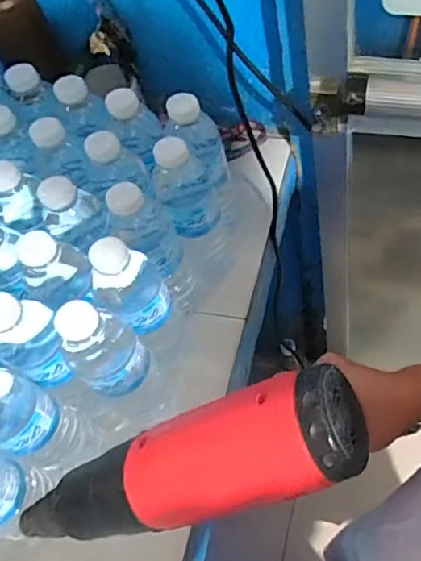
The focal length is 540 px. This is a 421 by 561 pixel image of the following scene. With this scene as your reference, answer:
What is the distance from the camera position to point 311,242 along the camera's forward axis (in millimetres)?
1002

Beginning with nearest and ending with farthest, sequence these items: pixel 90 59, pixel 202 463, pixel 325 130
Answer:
pixel 202 463 → pixel 325 130 → pixel 90 59

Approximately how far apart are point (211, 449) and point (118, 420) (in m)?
0.290

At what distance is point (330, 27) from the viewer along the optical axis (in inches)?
44.63

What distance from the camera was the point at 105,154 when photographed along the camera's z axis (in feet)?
1.801

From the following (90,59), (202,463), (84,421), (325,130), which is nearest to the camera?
(202,463)

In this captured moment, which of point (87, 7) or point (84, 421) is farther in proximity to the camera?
point (87, 7)

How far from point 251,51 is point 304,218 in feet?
1.079

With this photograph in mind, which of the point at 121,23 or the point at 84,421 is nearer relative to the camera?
the point at 84,421

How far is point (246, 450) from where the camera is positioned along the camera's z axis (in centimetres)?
32.2

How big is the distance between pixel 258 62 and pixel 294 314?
58.4cm

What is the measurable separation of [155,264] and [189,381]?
149 millimetres

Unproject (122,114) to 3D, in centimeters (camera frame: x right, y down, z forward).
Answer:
(-8.3, -16.9, 57.5)

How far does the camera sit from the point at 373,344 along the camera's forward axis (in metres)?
1.546

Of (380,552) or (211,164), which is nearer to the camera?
(380,552)

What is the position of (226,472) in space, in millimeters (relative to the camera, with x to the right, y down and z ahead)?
(12, 115, 325)

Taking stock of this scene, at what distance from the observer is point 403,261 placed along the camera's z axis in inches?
63.46

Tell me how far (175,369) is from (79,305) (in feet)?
0.635

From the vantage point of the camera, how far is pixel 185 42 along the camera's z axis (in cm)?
69.7

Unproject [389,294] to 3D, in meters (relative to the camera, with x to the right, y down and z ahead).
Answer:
(0.553, 0.045, 1.575)

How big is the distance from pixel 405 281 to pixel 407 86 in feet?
3.695

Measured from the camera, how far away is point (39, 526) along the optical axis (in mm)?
432

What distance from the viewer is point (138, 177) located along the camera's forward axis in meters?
0.585
